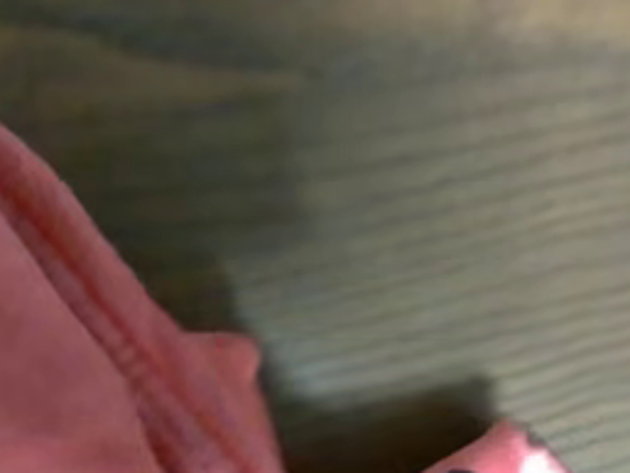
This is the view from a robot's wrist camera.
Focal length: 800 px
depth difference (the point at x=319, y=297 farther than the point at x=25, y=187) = 4 cm.
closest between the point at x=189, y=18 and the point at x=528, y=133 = The point at x=189, y=18.
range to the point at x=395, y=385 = 14 cm.
